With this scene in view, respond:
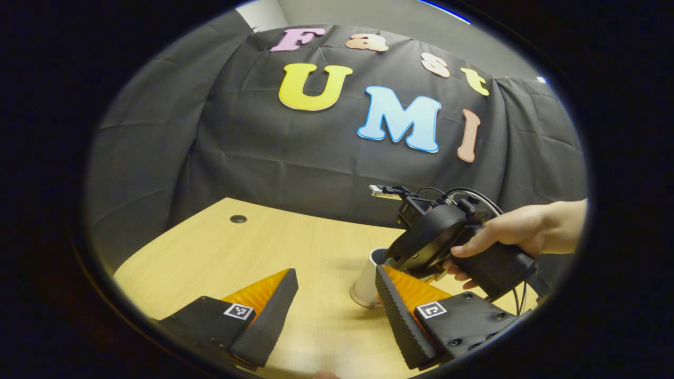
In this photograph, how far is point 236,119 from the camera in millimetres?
681

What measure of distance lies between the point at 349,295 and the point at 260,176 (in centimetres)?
70.3

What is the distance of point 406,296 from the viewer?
8.4cm

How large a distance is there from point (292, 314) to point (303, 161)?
0.68m

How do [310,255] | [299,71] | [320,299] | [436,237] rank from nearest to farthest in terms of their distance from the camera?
[436,237] < [320,299] < [310,255] < [299,71]

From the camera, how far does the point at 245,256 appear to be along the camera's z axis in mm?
358

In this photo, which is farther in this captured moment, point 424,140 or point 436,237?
point 424,140

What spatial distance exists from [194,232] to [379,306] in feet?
1.82

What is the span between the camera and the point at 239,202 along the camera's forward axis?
65.9 cm

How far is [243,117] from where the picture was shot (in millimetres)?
681

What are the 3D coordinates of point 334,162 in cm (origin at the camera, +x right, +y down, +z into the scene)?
(-0.9, -16.1, 76.2)

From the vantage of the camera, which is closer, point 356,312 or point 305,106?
point 356,312

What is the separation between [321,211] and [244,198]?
0.42 m

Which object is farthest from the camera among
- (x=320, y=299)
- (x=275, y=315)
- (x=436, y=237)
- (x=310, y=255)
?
(x=310, y=255)

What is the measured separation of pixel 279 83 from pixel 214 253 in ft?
2.86

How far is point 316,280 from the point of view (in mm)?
337

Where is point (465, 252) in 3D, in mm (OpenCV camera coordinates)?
(149, 78, 142)

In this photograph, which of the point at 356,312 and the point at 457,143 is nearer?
the point at 356,312

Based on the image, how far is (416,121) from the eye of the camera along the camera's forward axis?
28.26 inches

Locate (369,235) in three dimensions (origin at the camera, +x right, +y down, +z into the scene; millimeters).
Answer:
(127, 182, 625)

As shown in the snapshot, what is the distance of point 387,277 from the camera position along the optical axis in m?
0.11

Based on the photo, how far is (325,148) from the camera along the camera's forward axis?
2.444 ft

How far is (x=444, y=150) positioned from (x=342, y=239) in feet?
2.46
